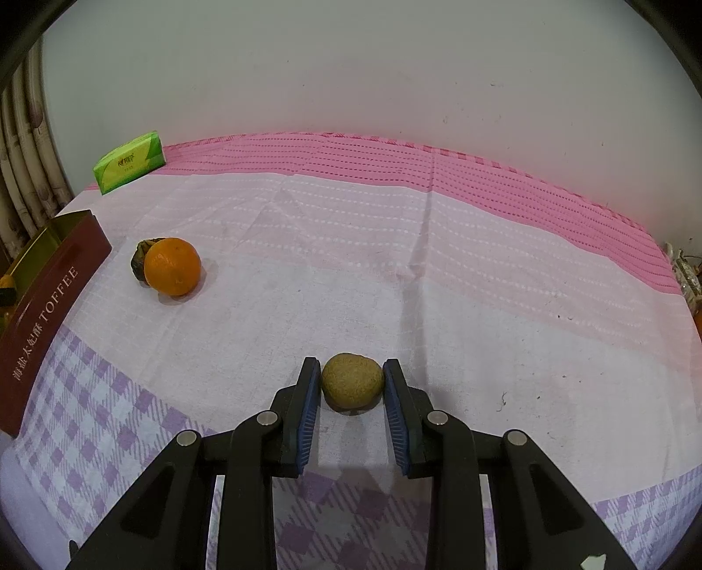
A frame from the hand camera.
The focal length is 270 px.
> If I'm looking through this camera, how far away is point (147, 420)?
The depth is 10.1 cm.
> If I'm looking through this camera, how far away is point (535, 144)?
The depth is 27.4 cm.
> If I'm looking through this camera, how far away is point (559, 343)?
The depth is 13.5 cm.
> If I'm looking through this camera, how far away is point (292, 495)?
The depth is 8.9 cm.
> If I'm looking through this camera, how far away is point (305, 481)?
The depth is 9.3 cm.
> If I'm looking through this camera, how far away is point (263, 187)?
The depth is 24.9 cm.
